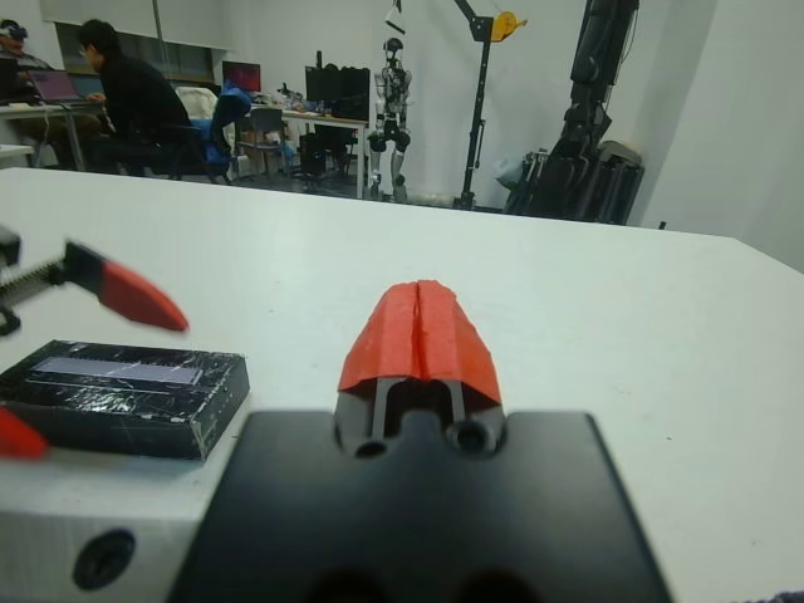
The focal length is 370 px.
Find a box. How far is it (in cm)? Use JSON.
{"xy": [93, 396], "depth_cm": 17.1}
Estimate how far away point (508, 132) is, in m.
2.894
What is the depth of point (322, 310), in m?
0.318
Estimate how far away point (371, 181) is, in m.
3.119
